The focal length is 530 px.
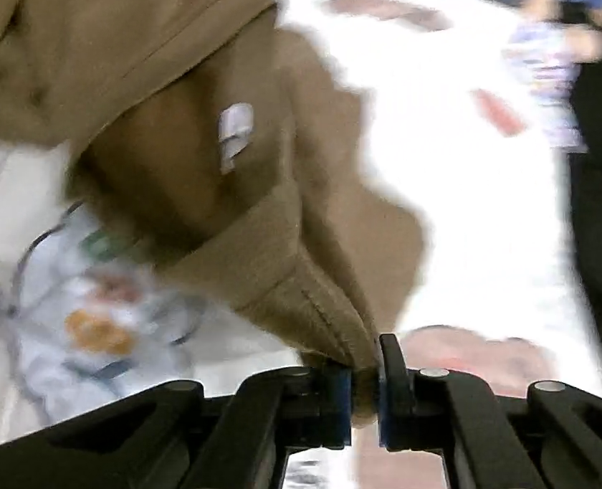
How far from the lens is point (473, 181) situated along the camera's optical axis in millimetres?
538

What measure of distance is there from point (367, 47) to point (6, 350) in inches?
19.68

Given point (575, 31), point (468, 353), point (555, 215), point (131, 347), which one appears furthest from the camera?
point (575, 31)

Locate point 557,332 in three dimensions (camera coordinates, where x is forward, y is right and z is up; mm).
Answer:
(471, 247, -88)

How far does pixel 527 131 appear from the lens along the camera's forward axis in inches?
22.51

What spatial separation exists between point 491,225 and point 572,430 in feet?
1.591

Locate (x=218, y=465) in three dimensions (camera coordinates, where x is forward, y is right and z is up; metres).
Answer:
(0.068, -0.012, -0.030)

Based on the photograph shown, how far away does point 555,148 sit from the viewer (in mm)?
582

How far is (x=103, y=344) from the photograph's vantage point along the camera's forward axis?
313mm

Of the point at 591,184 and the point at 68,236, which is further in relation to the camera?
the point at 591,184

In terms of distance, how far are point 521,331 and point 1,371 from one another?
419 millimetres

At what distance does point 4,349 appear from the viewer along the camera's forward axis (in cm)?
28.2

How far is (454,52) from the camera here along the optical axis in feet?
1.963

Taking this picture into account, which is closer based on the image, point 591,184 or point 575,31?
point 591,184

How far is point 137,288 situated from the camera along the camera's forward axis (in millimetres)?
345

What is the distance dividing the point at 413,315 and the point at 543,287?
174 millimetres

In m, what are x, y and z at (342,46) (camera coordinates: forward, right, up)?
(0.593, 0.044, 0.230)

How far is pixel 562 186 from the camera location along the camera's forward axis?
0.575 meters

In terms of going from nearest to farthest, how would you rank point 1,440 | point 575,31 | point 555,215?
point 1,440
point 555,215
point 575,31

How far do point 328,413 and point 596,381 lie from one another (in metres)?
0.464

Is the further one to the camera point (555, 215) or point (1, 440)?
point (555, 215)

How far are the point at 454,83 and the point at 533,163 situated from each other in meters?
0.129

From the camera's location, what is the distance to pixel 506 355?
43.1 cm
